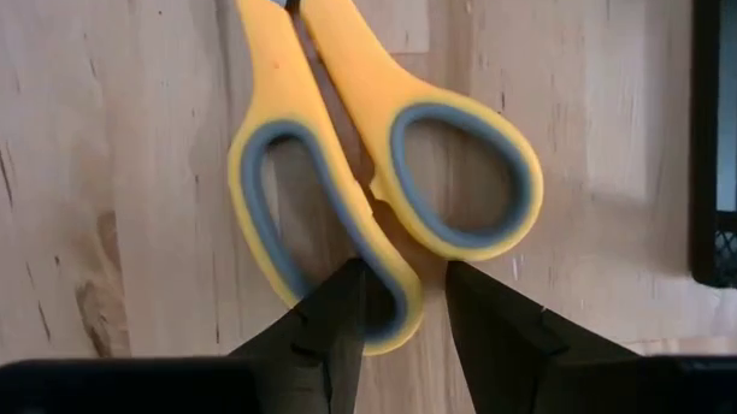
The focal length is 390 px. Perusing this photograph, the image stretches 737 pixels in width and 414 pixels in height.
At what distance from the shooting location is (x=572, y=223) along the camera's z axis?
0.109 m

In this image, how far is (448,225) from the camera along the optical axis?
0.352 feet

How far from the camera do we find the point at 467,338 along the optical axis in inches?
3.41

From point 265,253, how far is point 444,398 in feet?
0.218

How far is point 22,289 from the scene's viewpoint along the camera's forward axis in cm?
10.3

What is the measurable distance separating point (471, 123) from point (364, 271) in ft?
0.154

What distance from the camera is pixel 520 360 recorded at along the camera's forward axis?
63 millimetres

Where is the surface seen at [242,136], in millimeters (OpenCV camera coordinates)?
(-32, -18, 100)

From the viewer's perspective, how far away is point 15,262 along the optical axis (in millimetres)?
102

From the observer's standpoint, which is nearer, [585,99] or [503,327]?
[503,327]

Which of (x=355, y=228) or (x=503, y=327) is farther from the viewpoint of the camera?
(x=355, y=228)

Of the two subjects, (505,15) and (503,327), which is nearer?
(503,327)

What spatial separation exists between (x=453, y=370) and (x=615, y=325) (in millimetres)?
50

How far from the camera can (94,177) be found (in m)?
0.101

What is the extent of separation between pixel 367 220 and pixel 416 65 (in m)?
0.043

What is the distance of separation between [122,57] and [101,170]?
1.15 inches

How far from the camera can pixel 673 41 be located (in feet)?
0.344

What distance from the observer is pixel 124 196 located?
0.335 feet

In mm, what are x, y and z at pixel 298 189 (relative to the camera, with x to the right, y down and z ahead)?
(-19, -5, 104)

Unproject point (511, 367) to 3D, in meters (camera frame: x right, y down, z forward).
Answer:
(0.025, 0.028, 0.067)

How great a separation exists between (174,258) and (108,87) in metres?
0.047
